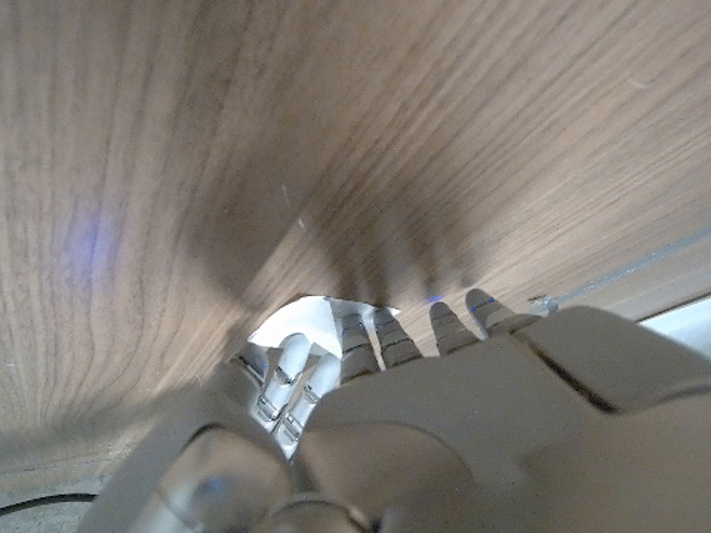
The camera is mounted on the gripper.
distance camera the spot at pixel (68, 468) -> 47.5 centimeters
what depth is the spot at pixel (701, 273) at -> 27.5 centimeters
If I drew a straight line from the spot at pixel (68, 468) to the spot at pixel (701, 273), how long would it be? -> 77.8 centimeters
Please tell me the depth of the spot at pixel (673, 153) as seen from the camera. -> 13.4 centimeters
